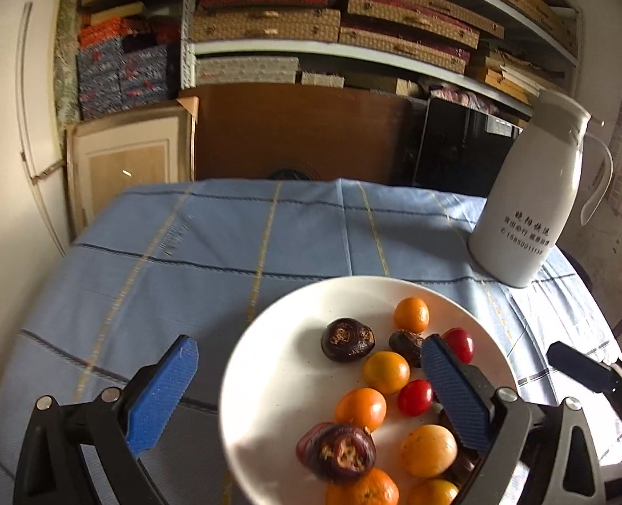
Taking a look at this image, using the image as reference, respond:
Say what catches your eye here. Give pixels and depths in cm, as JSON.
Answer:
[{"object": "dark brown fruit", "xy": [347, 338], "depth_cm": 22.2}]

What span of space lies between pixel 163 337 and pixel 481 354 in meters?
0.313

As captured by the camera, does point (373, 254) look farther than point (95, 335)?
Yes

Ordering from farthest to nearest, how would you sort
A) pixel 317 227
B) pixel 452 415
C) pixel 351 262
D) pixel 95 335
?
pixel 317 227, pixel 351 262, pixel 95 335, pixel 452 415

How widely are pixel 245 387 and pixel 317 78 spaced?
104.6cm

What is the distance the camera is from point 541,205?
0.266 m

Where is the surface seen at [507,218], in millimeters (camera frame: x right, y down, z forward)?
(275, -51, 312)

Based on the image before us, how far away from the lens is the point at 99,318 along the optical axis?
0.228 m

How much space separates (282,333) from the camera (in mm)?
229

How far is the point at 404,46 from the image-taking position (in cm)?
76.8

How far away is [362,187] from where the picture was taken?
1.677 ft

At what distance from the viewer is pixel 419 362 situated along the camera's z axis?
0.204 metres

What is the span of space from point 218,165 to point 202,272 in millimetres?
803

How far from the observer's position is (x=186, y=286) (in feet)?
0.932

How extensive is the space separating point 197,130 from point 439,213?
886 mm

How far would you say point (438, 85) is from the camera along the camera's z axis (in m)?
0.921

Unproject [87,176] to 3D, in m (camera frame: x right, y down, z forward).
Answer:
(-0.955, -0.336, 0.852)

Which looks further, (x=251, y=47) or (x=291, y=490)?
(x=251, y=47)
